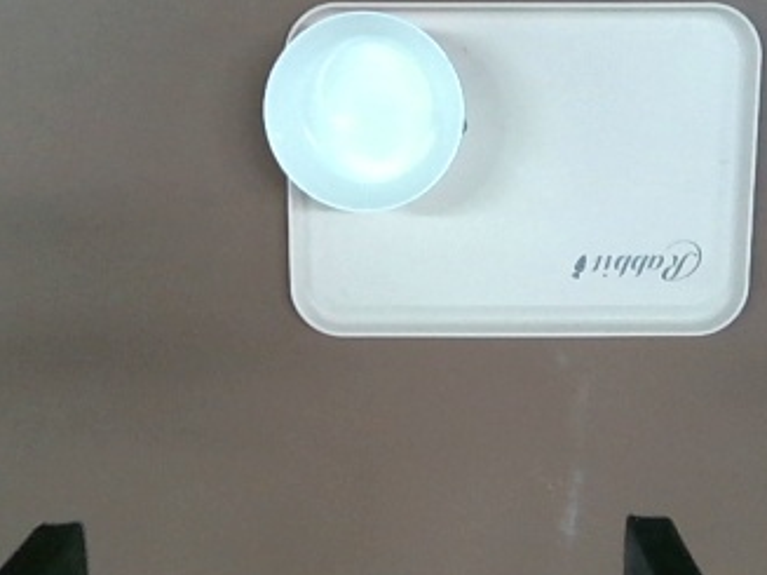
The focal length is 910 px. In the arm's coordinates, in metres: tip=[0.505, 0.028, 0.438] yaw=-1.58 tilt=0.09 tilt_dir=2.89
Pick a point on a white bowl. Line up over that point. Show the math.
White bowl: pixel (360, 90)
Spot straight below the gripper: (414, 180)
Error right in the picture ≈ -0.035 m
Error up in the picture ≈ 0.056 m
Picture right, in the arm's axes = (cos(yaw), sin(yaw)) = (cos(-1.58), sin(-1.58)) = (-0.009, -1.000)
Picture up, in the arm's axes = (-sin(yaw), cos(yaw)) = (1.000, -0.009)
Move = error right × picture right + error up × picture up = -0.035 × (-0.009, -1.000) + 0.056 × (1.000, -0.009) = (0.056, 0.034) m
Target = tip + move = (0.505, 0.028) + (0.056, 0.034) = (0.561, 0.062) m
Length of the move = √(0.056² + 0.034²) = 0.066 m
Lined up before the move (within 0.02 m)? 0.066 ≥ 0.02, so no
